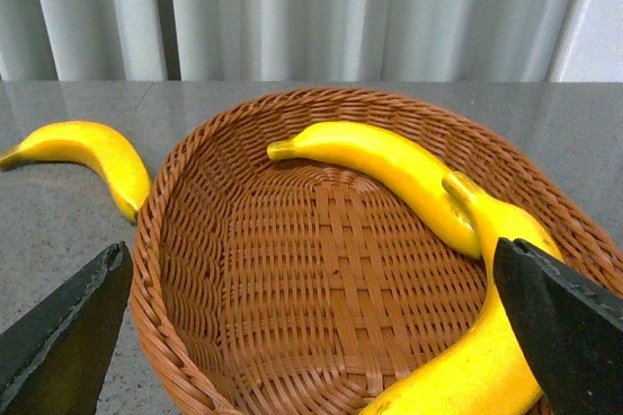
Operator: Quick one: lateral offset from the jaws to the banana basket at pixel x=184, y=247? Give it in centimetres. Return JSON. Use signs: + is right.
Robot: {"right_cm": -5.8}
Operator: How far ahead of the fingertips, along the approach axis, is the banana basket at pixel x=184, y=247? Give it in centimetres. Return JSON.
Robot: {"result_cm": 13.5}
